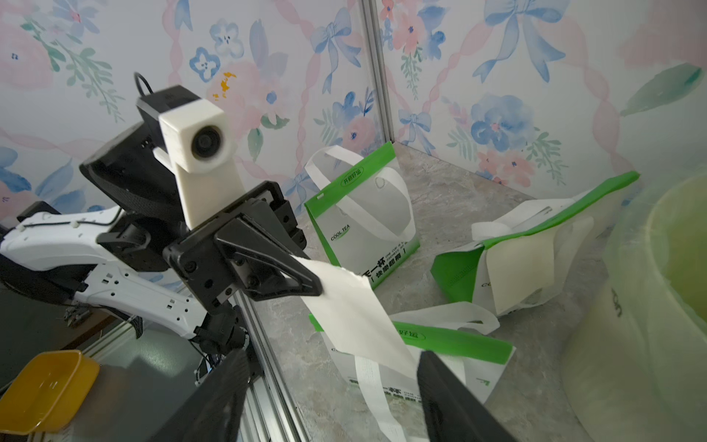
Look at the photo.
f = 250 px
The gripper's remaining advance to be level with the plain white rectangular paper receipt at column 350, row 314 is 0.05 meters.
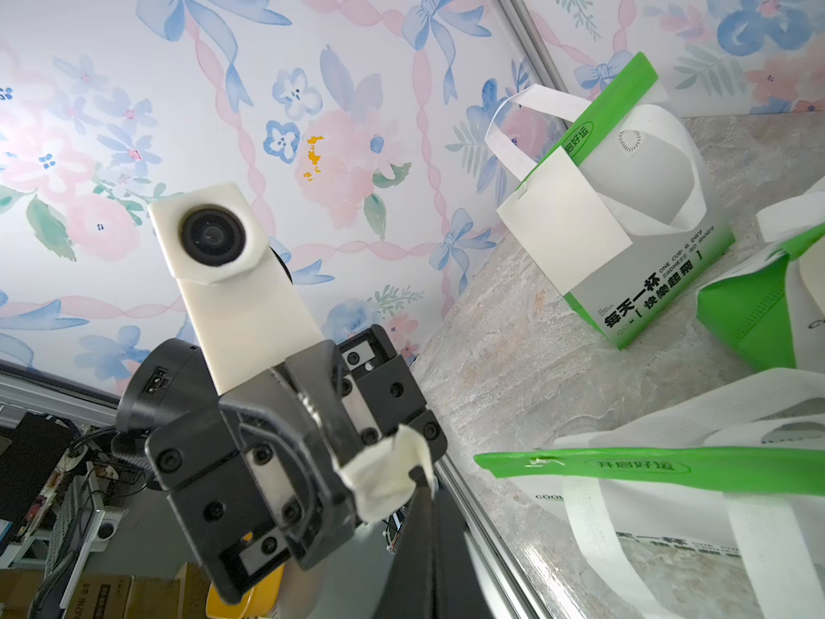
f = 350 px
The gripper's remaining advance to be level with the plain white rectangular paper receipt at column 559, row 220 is 0.32 meters.
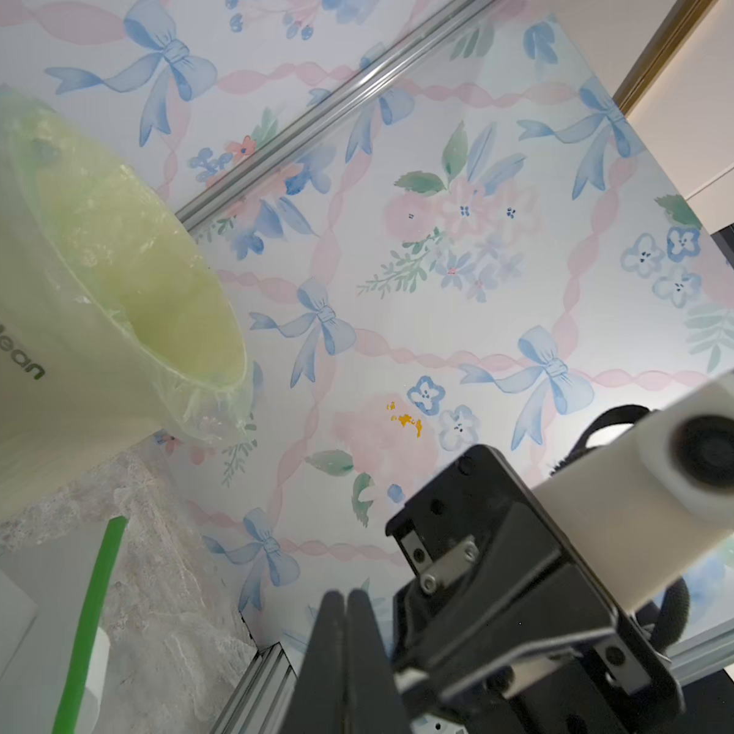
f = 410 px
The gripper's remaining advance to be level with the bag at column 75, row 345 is 0.19 meters.
